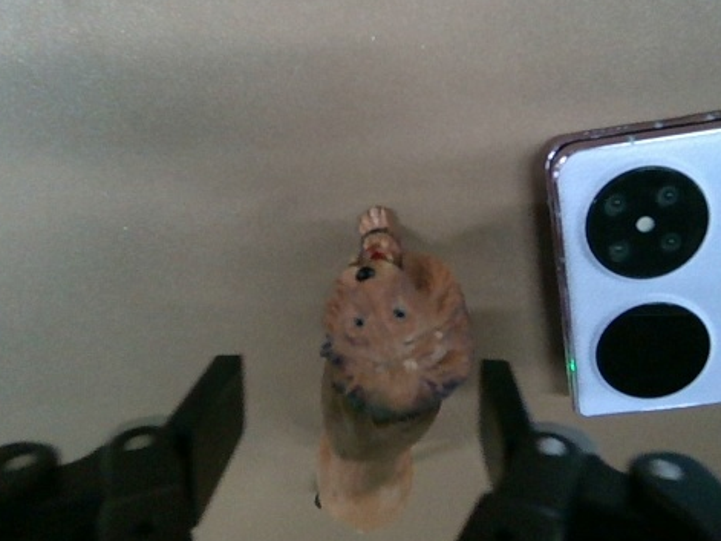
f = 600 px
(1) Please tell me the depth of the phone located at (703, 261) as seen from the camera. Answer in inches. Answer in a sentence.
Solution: The phone located at (703, 261) appears at a camera distance of 6.2 inches.
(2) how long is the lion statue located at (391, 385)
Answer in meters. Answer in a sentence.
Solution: The span of the lion statue located at (391, 385) along its longest direction is 0.077 meters.
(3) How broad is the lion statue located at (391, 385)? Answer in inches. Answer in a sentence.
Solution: For the lion statue located at (391, 385), the width is 1.1 inches.
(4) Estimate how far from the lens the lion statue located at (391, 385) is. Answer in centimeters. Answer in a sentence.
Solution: The lion statue located at (391, 385) is at a depth of 10.7 centimeters.
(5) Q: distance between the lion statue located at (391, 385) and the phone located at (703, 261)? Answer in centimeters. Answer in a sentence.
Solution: The phone located at (703, 261) lies at a distance from the lion statue located at (391, 385) of about 9.7 centimeters.
